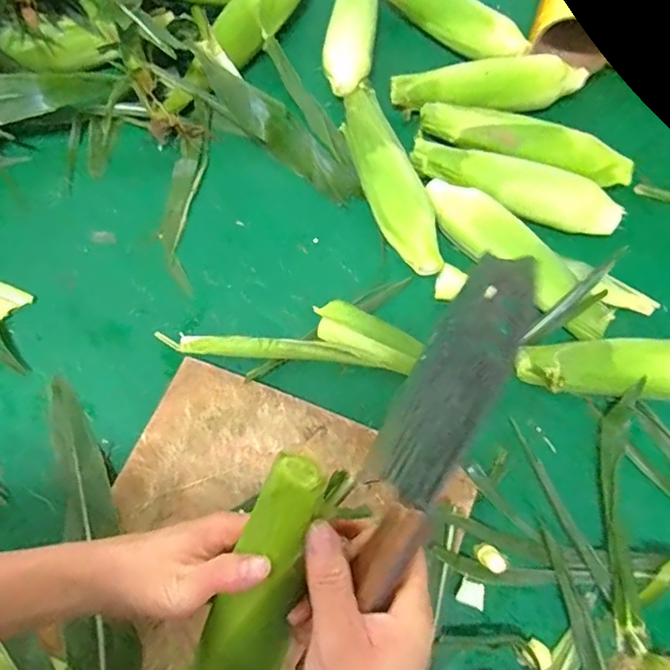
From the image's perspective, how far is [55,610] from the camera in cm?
30.9

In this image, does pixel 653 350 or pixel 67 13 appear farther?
pixel 67 13

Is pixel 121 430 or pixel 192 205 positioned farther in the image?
pixel 192 205

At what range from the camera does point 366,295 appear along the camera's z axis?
0.560 meters

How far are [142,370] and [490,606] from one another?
1.244ft

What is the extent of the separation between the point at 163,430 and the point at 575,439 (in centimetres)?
38.2

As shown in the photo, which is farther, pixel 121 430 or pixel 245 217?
pixel 245 217

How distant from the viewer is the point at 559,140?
586mm

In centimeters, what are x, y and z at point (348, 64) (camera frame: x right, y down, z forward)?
(1.5, -31.4, 62.7)

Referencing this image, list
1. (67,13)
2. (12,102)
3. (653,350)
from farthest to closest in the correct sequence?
(67,13)
(12,102)
(653,350)

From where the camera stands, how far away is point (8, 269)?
546 millimetres

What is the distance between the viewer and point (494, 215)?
1.811 ft

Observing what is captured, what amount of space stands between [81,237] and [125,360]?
144mm

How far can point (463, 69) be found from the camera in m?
0.614

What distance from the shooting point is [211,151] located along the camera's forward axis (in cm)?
61.0

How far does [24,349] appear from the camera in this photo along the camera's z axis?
20.45 inches

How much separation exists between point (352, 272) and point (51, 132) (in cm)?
37.6

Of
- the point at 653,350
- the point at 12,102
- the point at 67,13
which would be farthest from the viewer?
the point at 67,13

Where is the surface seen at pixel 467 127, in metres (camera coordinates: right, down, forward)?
(0.147, -0.230, 0.598)

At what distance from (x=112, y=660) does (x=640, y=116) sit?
0.800 meters

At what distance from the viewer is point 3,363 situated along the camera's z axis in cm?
51.5

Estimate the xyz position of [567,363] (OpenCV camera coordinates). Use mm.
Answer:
(218, 26, 504)

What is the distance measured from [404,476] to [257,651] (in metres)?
0.138
